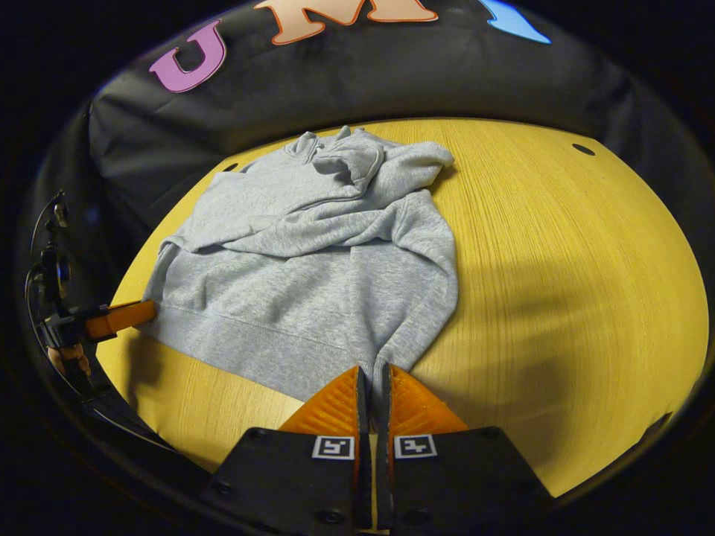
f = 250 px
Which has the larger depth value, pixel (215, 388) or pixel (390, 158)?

pixel (390, 158)

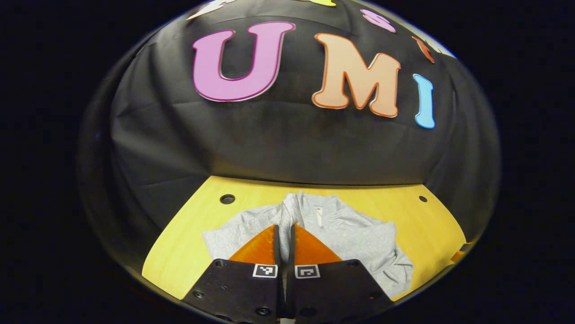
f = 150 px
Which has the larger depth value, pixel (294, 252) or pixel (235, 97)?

pixel (235, 97)

